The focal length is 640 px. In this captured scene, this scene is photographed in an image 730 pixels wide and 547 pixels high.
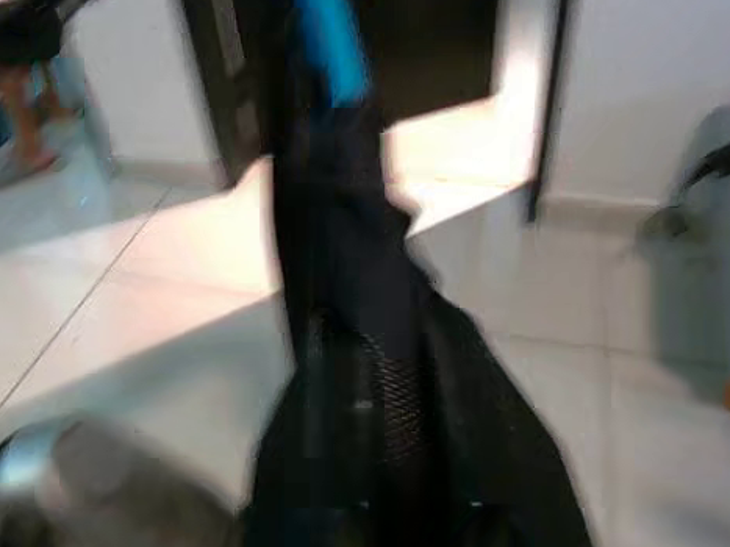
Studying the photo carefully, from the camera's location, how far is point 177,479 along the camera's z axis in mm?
479

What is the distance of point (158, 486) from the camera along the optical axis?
1.496ft

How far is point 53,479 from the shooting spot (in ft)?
1.31

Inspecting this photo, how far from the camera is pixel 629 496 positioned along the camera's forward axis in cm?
93.9
